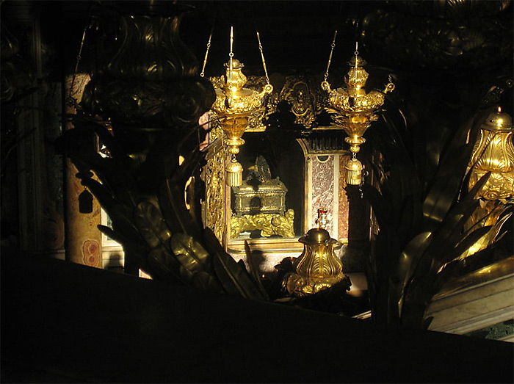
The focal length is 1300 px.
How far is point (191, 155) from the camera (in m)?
4.325
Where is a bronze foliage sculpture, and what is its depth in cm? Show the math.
Position in the image: (425, 227)
Endpoints: (400, 324), (478, 113)
Size in pixels = √((478 - 400)² + (324 - 113)²) = 225 px
True size ≈ 72.4 cm
Distance from the camera = focal length · true size / size in pixels = 1300 · 72.4 / 225 = 418.3 cm
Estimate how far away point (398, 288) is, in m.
4.165
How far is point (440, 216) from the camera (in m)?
4.179
